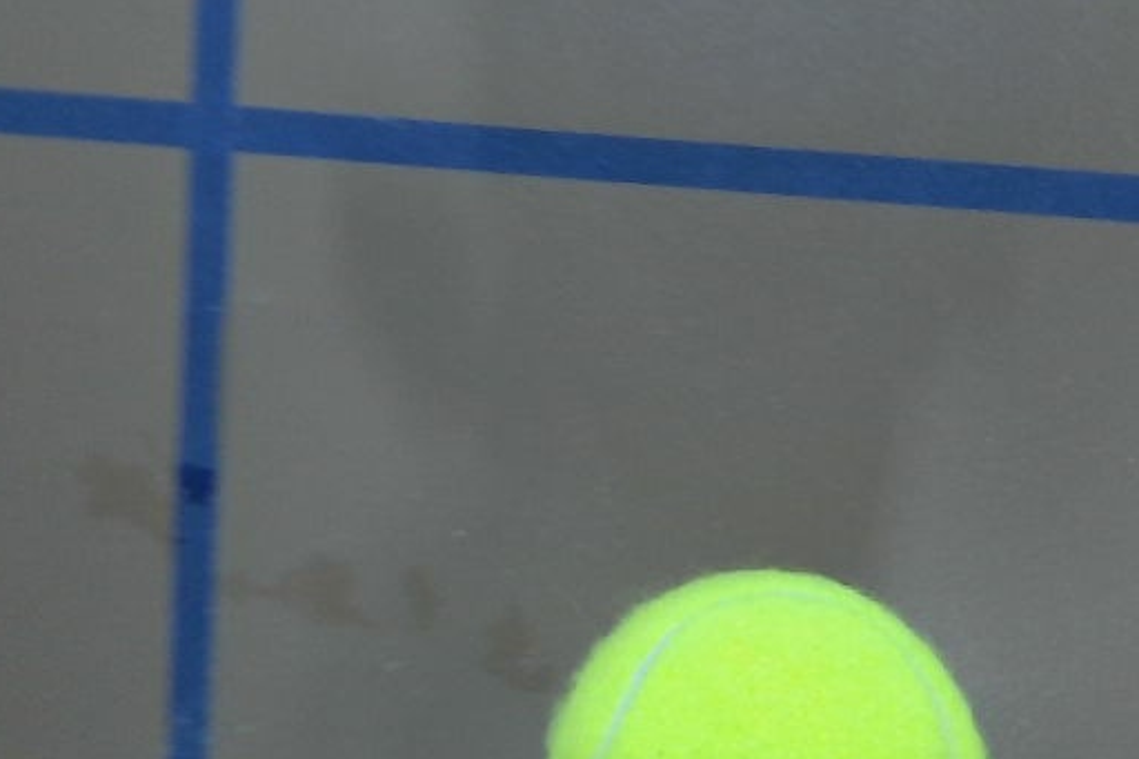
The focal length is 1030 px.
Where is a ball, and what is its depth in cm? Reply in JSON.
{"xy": [759, 691], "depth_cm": 13.8}
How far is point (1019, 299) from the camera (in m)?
0.224
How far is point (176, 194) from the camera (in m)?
0.230
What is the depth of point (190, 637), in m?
0.235
